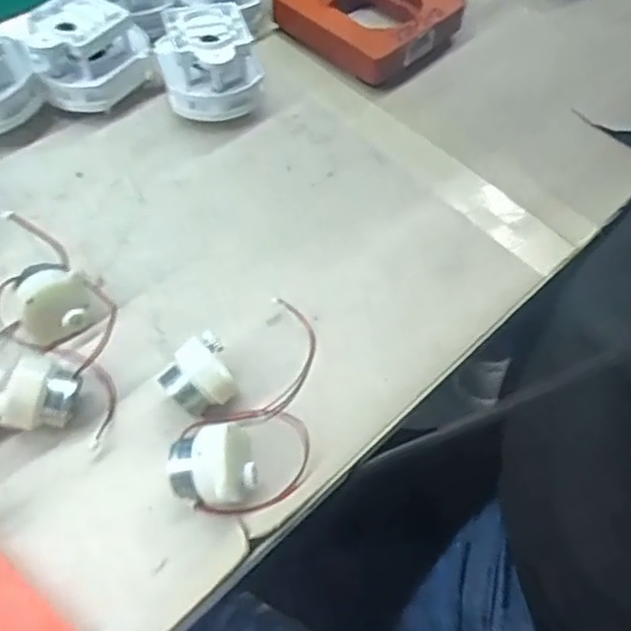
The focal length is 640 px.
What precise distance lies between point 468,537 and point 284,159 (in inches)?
10.32

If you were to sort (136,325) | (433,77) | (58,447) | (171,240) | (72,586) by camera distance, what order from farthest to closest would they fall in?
(433,77)
(171,240)
(136,325)
(58,447)
(72,586)

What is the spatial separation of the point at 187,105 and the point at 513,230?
0.202 metres

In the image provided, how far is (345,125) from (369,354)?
164 millimetres

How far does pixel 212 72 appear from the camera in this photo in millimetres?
365

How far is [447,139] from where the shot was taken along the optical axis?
39.3 centimetres

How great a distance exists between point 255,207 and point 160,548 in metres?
0.186

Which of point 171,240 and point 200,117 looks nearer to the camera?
point 171,240

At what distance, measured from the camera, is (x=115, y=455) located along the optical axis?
282 millimetres

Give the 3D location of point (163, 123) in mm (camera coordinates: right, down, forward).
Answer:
(-93, -118, 394)

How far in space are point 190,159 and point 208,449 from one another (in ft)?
0.621

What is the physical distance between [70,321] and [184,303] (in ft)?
0.176

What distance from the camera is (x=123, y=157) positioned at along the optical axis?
0.376 metres

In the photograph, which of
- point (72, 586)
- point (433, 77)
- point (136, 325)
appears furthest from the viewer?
point (433, 77)

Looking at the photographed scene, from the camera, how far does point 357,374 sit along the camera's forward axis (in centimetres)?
31.3

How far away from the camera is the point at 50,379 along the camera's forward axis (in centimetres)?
27.8

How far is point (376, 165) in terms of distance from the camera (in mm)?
383

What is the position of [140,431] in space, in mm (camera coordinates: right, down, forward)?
(-78, 51, 289)

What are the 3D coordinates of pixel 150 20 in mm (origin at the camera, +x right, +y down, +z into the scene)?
(-104, -186, 403)

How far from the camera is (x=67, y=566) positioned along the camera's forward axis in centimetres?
25.7

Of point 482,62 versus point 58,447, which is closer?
point 58,447

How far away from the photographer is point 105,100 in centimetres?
37.8

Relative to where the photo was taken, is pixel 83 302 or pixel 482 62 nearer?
pixel 83 302
